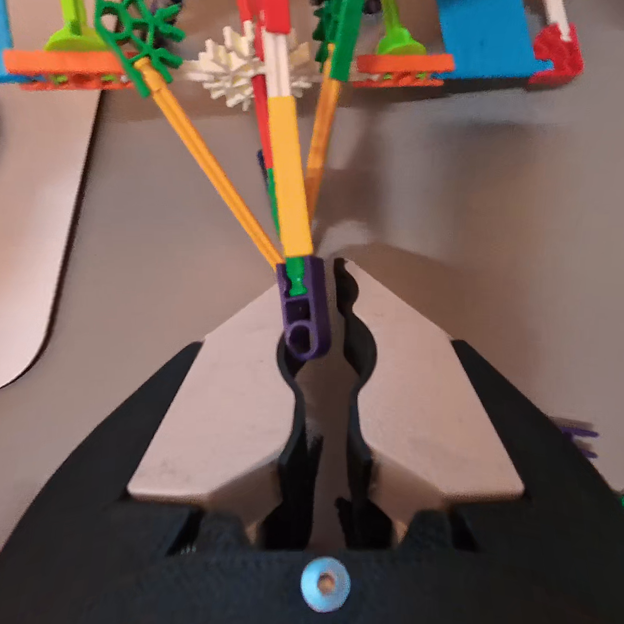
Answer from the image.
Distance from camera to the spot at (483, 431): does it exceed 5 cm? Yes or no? yes
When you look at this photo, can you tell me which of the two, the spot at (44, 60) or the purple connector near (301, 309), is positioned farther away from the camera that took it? the spot at (44, 60)
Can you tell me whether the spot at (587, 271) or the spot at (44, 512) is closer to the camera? the spot at (44, 512)
